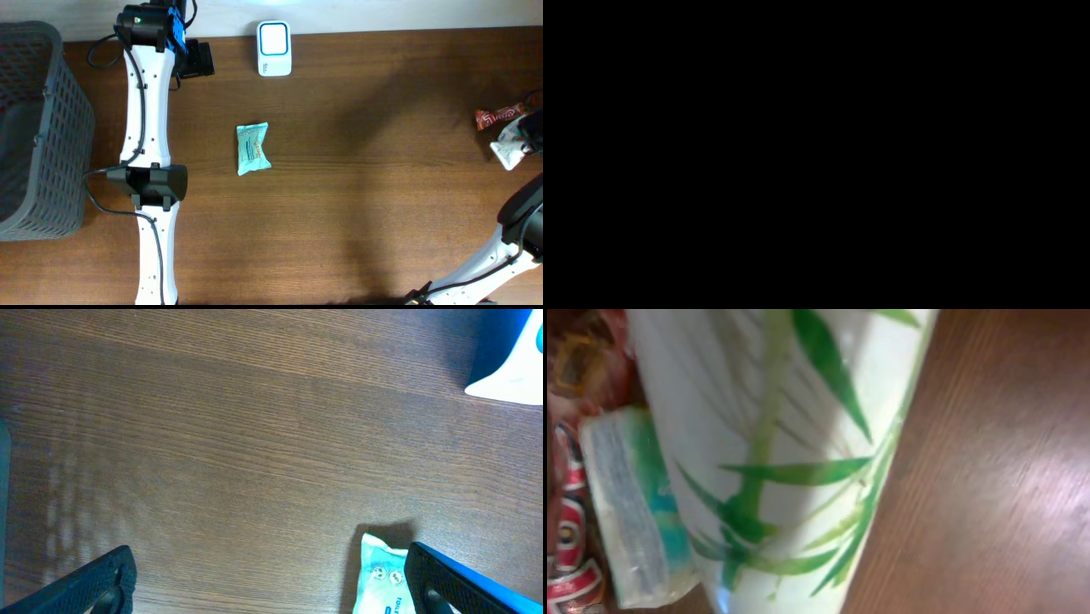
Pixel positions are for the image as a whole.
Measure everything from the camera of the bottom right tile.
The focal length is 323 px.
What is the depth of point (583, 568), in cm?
14.3
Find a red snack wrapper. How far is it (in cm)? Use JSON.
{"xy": [558, 573], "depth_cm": 13.8}
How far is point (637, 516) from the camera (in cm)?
12.2
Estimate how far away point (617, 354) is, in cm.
14.8
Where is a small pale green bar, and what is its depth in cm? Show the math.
Pixel: (633, 510)
Endpoints: (612, 412), (662, 605)
Span in pixels = sqrt((662 - 612)^2 + (605 - 412)^2) = 199 px
Real span ≈ 7.6 cm
Depth = focal length * real span / span in pixels = 323 * 7.6 / 199 = 12.3 cm
